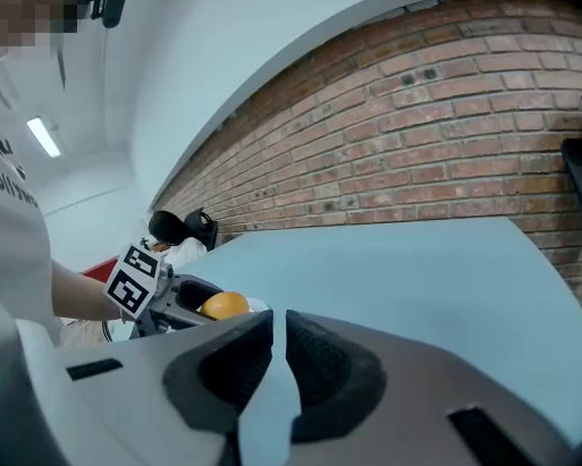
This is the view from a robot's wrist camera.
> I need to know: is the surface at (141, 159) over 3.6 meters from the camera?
No
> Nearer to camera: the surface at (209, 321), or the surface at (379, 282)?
The surface at (209, 321)
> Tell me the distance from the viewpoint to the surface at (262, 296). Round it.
0.38 meters
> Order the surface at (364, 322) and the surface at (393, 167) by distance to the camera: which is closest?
The surface at (364, 322)
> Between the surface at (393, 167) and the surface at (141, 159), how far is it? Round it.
3.18 meters
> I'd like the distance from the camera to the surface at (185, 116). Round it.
0.85 meters
